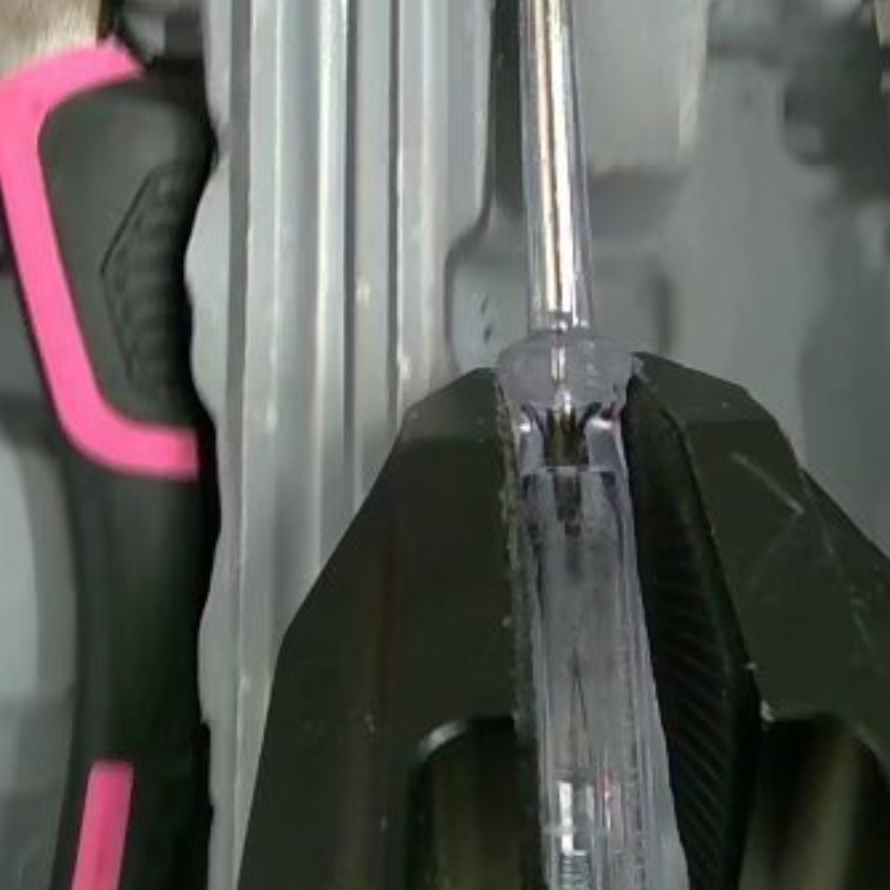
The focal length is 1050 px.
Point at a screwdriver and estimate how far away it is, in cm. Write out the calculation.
Position in the image: (563, 379)
Edge pixels: (499, 364), (627, 350)
Size in the image = √((627 − 499)² + (364 − 350)²) = 129 px
Real size ≈ 1.2 cm
Distance from the camera = focal length × real size / size in the image = 1050 × 1.2 / 129 = 9.8 cm
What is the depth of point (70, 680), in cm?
10.4
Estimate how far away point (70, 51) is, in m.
0.102
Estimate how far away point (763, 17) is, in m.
0.116
